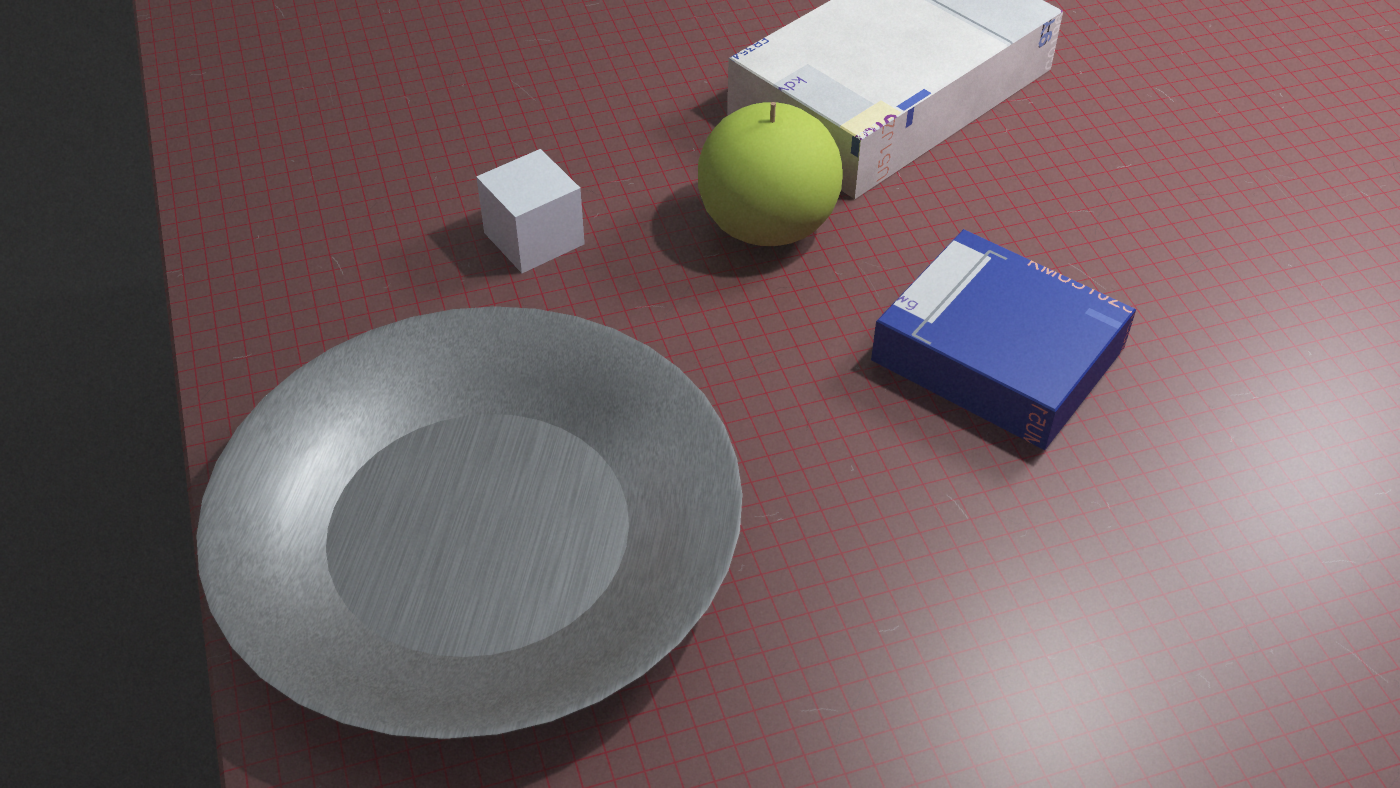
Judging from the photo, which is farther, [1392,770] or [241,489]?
[241,489]

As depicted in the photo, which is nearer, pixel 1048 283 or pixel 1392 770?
pixel 1392 770

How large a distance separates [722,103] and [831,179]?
0.443ft

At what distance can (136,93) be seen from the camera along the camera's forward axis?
1.91 metres

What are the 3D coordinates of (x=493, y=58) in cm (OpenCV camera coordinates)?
(-11.7, -19.1, 84.5)

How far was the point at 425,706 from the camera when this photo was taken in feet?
1.79

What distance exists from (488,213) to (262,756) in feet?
0.95

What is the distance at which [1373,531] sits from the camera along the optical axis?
62.3cm

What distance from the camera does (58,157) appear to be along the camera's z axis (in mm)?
1827

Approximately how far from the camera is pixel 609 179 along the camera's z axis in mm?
774

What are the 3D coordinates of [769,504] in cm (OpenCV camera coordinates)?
(3.0, 4.7, 63.2)

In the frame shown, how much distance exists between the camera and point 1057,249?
0.74 metres

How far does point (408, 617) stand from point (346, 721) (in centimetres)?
6.3

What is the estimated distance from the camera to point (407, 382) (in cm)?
66.2

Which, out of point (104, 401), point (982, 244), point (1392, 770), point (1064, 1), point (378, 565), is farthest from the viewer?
point (104, 401)

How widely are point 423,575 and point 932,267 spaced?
0.27 meters

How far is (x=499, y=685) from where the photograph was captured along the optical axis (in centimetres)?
56.0
